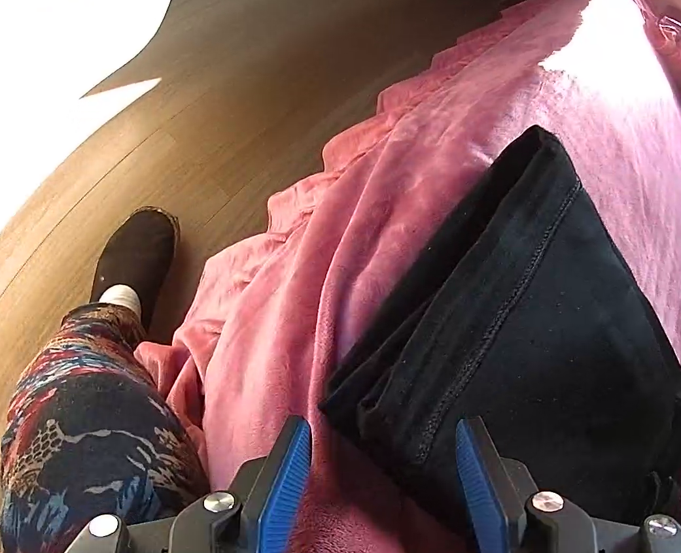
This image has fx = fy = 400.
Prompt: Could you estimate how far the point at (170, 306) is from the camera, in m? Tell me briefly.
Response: 0.562 m or so.

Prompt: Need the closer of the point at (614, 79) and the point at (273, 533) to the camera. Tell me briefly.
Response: The point at (273, 533) is the nearer one.

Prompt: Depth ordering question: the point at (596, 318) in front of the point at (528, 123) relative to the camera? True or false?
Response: true

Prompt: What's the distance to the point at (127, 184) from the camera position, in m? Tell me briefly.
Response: It's about 0.555 m away.

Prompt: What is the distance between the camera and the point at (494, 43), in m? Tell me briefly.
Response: 0.551 m or so.

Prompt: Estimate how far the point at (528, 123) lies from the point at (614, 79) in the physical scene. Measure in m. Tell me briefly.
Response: Roughly 0.279 m.

